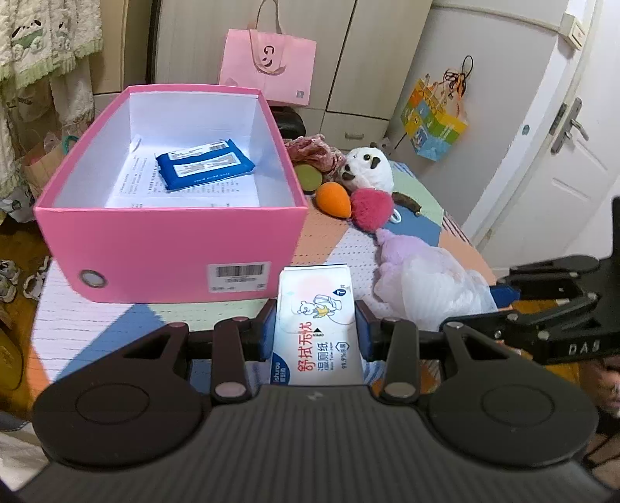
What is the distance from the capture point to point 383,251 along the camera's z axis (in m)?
0.324

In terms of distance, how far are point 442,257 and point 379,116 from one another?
4.043ft

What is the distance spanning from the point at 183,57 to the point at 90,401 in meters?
1.092

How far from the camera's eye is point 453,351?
0.243 ft

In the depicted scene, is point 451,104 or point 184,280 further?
point 451,104

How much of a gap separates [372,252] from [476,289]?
18.6 cm

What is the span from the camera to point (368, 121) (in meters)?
1.248

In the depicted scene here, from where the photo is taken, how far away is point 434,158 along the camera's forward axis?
966mm

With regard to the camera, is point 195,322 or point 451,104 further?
point 451,104

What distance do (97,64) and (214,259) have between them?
118.1cm

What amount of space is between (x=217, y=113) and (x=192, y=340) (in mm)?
384

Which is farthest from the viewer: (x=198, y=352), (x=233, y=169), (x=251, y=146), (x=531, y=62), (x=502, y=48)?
(x=502, y=48)

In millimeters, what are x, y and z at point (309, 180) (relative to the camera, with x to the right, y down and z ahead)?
(-5, -79, 387)

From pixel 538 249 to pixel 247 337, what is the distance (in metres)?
1.488

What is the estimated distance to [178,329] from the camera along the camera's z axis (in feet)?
0.297

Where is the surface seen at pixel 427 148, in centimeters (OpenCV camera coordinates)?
(40.1, -31.7, 93.0)

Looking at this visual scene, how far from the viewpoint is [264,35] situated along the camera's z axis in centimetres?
79.1

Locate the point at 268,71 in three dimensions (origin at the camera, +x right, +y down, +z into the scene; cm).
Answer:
(-15.0, -55.9, 84.0)

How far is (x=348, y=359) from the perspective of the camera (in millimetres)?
121

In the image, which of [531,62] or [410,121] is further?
[410,121]

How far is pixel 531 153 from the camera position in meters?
0.704

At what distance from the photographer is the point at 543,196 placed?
82.4 centimetres

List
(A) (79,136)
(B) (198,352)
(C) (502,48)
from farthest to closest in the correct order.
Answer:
(A) (79,136)
(C) (502,48)
(B) (198,352)
